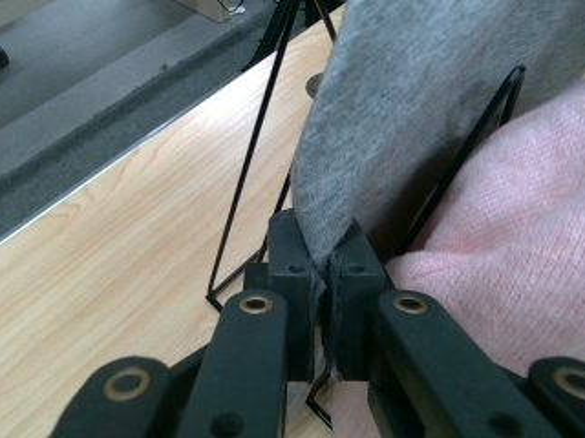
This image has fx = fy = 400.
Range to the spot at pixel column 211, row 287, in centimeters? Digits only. 26.5
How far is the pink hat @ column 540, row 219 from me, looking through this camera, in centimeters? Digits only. 10.5
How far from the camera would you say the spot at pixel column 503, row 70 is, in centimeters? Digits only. 12.2
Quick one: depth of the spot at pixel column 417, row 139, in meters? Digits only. 0.115
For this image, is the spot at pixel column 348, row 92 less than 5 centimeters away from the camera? no
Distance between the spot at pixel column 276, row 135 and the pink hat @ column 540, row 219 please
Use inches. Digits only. 10.8
